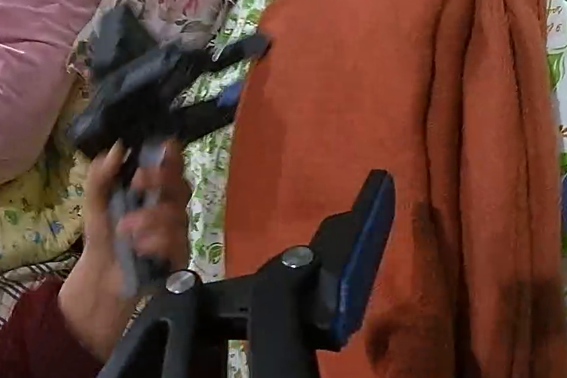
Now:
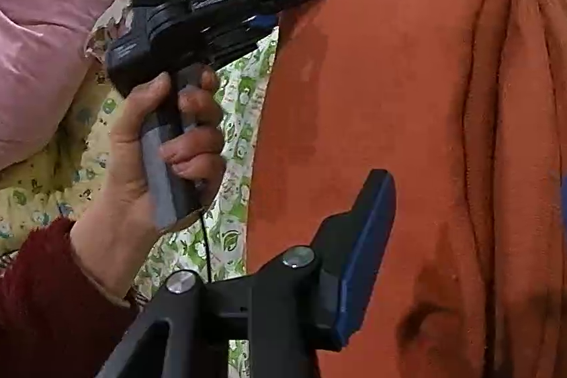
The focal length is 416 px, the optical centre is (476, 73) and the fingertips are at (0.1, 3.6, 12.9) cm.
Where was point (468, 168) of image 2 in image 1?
[432, 177]
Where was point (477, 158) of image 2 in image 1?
[442, 166]
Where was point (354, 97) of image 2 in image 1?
[319, 107]
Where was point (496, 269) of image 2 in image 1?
[465, 283]
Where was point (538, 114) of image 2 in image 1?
[504, 119]
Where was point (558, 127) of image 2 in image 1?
[525, 133]
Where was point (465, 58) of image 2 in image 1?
[429, 61]
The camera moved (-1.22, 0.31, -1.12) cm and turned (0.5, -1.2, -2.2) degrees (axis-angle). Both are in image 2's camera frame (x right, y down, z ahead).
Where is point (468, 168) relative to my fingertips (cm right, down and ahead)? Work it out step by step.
Same point in image 1: (432, 177)
Lens distortion: small
Without the rotation = (432, 177) rotated by (-0.5, 1.2, 2.2) degrees = (437, 179)
Disparity in x = 437 - 468 = -31 px
Pixels from centre = 437 - 476 = -39 px
Depth = (focal length * move right - pixels from centre * move ahead) / disparity = (416 * (-1.22) - (-39) * (-1.12)) / (-31) = (-507.52 - 43.68) / (-31) = -551.2 / (-31) = 17.8 cm
Right of the camera = (x - centre x) * depth / focal length = (468 - 476) * 17.8 / 416 = -0.3 cm
Down from the camera = (y - centre y) * depth / focal length = (168 - 73) * 17.8 / 416 = 4.1 cm
Offset = (right, down, depth) - fingertips = (-0.3, 4.1, 17.8) - (0.1, 3.6, 12.9) = (-0.4, 0.5, 4.9) cm
Between the fingers? no
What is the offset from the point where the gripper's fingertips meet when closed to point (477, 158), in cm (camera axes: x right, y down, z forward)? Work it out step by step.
Same point in image 1: (442, 166)
Lens distortion: small
Without the rotation = (442, 166) rotated by (-0.5, 1.2, 2.2) degrees = (447, 168)
Disparity in x = 447 - 477 = -30 px
Pixels from centre = 447 - 476 = -29 px
Depth = (focal length * move right - pixels from centre * move ahead) / disparity = (416 * (-1.22) - (-29) * (-1.12)) / (-30) = (-507.52 - 32.48) / (-30) = -540 / (-30) = 18.0 cm
Right of the camera = (x - centre x) * depth / focal length = (477 - 476) * 18.0 / 416 = 0.0 cm
Down from the camera = (y - centre y) * depth / focal length = (158 - 73) * 18.0 / 416 = 3.7 cm
Offset = (right, down, depth) - fingertips = (0.0, 3.7, 18.0) - (0.1, 3.6, 12.9) = (-0.1, 0.1, 5.1) cm
Between the fingers? no
